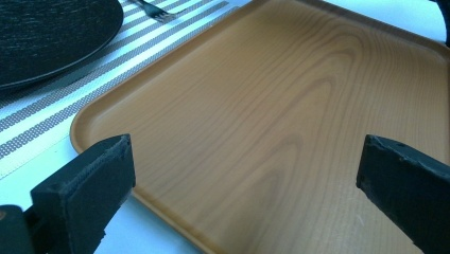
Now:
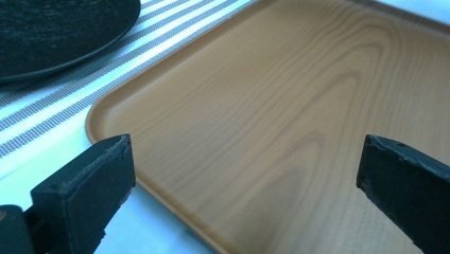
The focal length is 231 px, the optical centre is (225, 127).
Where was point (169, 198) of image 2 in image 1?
[155, 202]
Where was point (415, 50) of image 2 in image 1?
[384, 56]
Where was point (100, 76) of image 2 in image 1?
[83, 85]
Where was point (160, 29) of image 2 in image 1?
[144, 37]
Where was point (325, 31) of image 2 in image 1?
[302, 38]
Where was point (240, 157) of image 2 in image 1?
[223, 160]
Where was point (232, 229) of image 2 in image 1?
[217, 229]
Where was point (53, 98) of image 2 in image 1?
[36, 108]
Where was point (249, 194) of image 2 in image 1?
[233, 195]
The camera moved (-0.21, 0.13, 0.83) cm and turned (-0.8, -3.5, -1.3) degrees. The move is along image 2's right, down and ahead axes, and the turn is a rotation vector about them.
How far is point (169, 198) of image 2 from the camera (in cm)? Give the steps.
In image 1: (155, 202)
Lens distortion: small
With the camera's turn undone = (155, 202) rotated by (0.8, 3.5, 1.3) degrees = (169, 196)
Parallax in y = 196 - 198 = -2 px, too small to triangulate
Depth ~ 13.9 cm
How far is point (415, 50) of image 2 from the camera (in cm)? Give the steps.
In image 1: (384, 56)
Lens distortion: small
With the camera's turn undone = (384, 56) rotated by (0.8, 3.5, 1.3) degrees = (408, 53)
Parallax in x = 408 - 415 = -7 px, too small to triangulate
Depth ~ 26.6 cm
